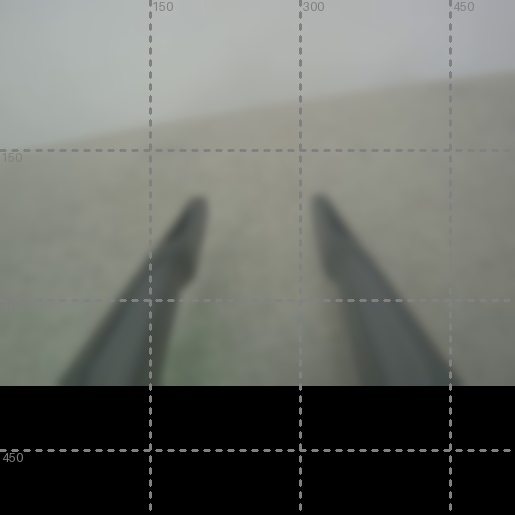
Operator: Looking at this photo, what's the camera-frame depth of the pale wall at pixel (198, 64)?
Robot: 440 mm
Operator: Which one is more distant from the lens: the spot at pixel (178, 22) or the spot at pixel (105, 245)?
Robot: the spot at pixel (178, 22)
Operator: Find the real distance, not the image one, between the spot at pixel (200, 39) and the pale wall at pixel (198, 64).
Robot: 40 mm
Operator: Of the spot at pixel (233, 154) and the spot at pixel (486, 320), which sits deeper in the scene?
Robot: the spot at pixel (233, 154)
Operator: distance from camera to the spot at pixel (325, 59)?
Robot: 467 mm
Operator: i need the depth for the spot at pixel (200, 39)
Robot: 417 mm
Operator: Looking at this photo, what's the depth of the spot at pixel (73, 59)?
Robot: 407 mm
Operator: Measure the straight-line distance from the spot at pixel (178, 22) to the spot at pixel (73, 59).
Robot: 174 mm
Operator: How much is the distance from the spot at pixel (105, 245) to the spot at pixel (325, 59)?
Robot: 473 mm
